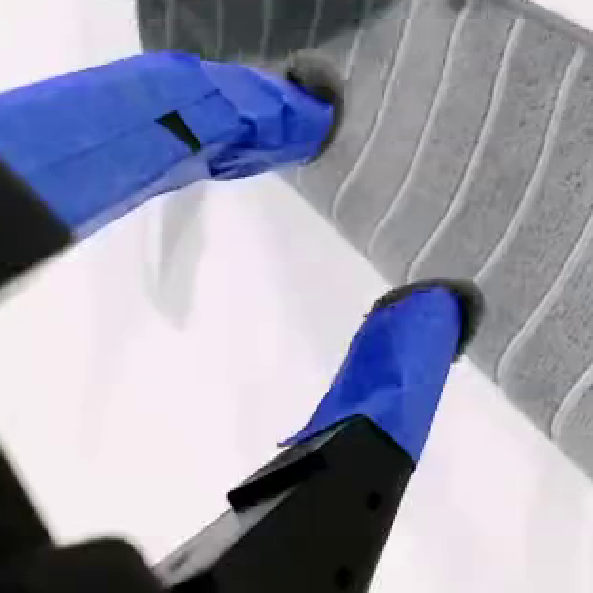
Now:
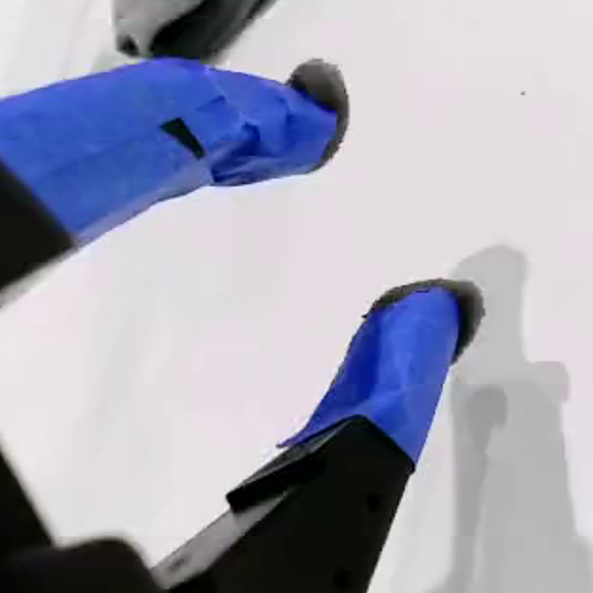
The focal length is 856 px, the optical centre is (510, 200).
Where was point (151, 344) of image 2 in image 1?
[464, 492]
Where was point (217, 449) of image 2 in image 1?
[587, 562]
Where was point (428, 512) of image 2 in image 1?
out of view
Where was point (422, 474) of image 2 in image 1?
out of view
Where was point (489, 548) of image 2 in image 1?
out of view
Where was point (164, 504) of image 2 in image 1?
out of view
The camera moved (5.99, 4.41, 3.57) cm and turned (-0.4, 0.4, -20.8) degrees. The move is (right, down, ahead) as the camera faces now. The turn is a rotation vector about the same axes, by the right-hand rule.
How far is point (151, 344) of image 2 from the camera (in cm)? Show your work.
Same point in image 1: (464, 492)
Lens distortion: small
Corrected for the turn = (464, 492) rotated by (0.4, -0.4, 20.8) degrees = (359, 449)
Parallax in x = 359 − 151 = 208 px
Pixels from centre = 359 − 510 = -151 px
Depth = (focal length × move right − pixels from centre × move ahead) / parallax = (856 × 5.99 − (-151) × 3.57) / 208 = (5127.44 − (-539.07)) / 208 = 5666.51 / 208 = 27.2 cm
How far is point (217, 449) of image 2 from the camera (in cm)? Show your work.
Same point in image 1: (587, 562)
Lens distortion: small
Corrected for the turn = (587, 562) rotated by (0.4, -0.4, 20.8) degrees = (449, 558)
Parallax in x = 449 − 217 = 232 px
Pixels from centre = 449 − 510 = -61 px
Depth = (focal length × move right − pixels from centre × move ahead) / parallax = (856 × 5.99 − (-61) × 3.57) / 232 = (5127.44 − (-217.77)) / 232 = 5345.21 / 232 = 23.0 cm
